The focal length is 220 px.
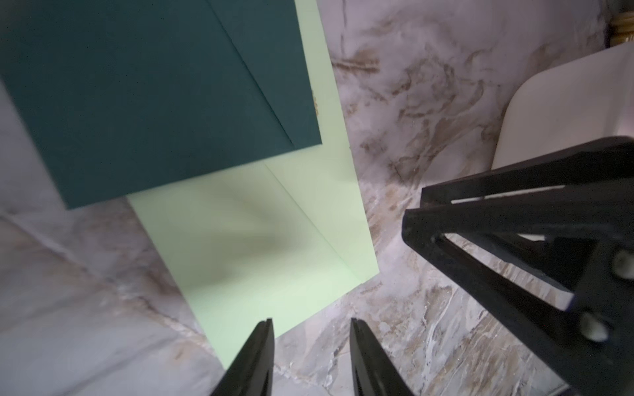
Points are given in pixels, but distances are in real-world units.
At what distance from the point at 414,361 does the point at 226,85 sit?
236 millimetres

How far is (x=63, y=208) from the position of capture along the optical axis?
0.086 metres

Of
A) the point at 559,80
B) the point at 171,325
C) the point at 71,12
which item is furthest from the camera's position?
the point at 559,80

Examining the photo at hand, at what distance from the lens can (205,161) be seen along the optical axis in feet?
0.331

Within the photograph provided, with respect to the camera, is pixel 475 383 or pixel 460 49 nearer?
pixel 460 49

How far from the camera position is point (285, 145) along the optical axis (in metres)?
0.116

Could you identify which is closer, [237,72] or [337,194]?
[237,72]

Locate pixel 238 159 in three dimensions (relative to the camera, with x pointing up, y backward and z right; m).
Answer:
(0.020, -0.107, -0.036)

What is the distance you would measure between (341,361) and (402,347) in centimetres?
5.8

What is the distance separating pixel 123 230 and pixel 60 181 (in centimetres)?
2.6

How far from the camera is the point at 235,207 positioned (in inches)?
4.40

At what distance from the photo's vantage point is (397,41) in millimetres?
133

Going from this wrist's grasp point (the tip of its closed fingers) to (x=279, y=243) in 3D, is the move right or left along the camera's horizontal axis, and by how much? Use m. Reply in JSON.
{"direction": "left", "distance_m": 0.019}

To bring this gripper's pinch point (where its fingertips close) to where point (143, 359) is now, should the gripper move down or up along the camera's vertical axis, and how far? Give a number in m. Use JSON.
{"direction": "down", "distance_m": 0.019}

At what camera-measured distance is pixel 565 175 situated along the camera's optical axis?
89mm

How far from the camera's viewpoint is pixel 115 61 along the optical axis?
0.083m

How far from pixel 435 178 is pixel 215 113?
151 millimetres

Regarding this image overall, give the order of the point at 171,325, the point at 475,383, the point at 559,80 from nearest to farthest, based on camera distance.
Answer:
the point at 171,325 → the point at 559,80 → the point at 475,383

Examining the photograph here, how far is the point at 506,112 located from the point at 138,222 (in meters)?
0.257

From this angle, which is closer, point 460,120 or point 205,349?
point 205,349

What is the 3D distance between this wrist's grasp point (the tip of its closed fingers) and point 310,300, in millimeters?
44

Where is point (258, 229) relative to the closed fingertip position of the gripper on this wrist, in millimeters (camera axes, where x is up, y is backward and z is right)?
(38, -23, -29)

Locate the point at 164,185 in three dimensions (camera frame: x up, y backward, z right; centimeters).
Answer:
(0.8, -9.8, -6.6)

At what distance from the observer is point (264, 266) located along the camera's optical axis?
12.3 centimetres

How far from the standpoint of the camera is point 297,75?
11.2 cm

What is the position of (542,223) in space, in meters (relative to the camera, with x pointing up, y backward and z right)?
(-0.005, -0.063, 0.065)

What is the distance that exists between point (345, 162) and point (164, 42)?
0.097 meters
